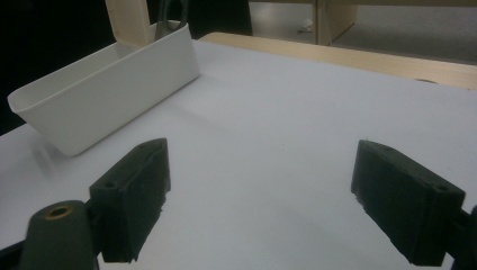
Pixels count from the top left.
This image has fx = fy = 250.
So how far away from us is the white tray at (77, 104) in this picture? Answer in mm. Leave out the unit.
330
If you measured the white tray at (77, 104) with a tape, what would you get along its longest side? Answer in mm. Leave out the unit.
256
